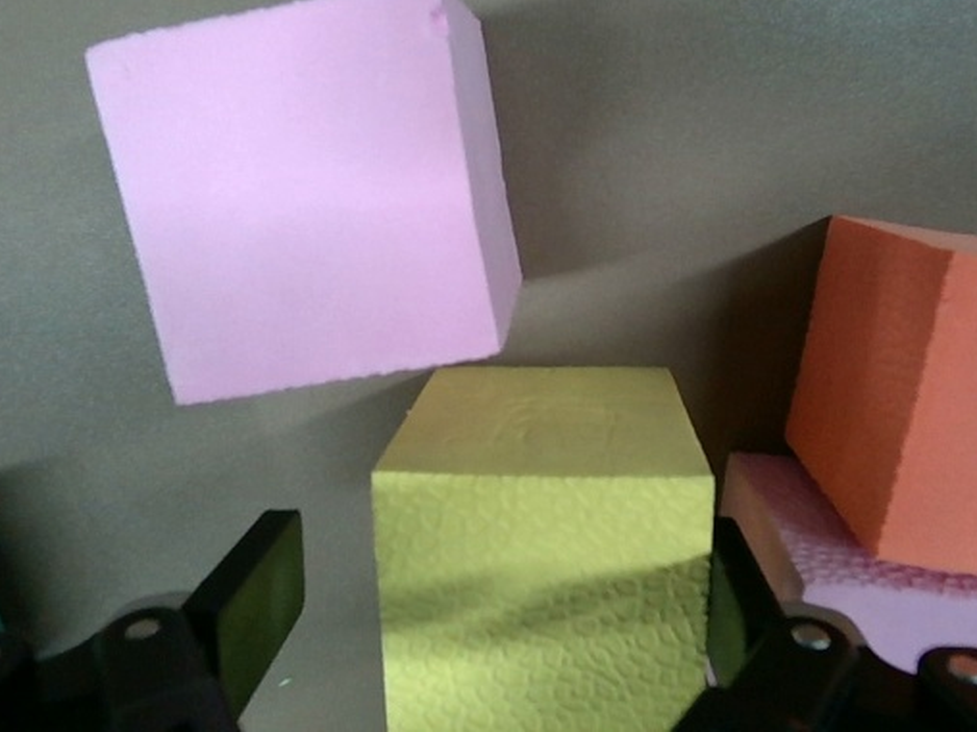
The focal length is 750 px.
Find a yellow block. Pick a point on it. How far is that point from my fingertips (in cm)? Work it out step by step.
Where the fingertips would meet: at (499, 561), depth ≈ 16.4 cm
Yellow block: at (545, 548), depth ≈ 13.0 cm
Ahead = object depth − fingertip depth = 13.0 − 16.4 = -3.4 cm
Right of the fingertips ≈ 1.0 cm
Down from the fingertips ≈ -1.5 cm
Distance = √(ahead² + right² + down²) = √((-3.4)² + 1.0² + (-1.5)²) = 3.8 cm
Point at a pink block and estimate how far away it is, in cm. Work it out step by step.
Pixel: (300, 185)
Edge pixels: (275, 6), (353, 376)
Span in the image = √((353 − 275)² + (376 − 6)²) = 378 px
Real span ≈ 6.2 cm
Depth = focal length × real span ÷ span in the image = 750 × 6.2 ÷ 378 = 12.3 cm
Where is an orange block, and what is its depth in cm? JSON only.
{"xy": [974, 408], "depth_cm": 13.2}
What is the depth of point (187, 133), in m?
0.122
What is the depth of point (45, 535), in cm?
20.4
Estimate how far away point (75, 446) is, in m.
0.199
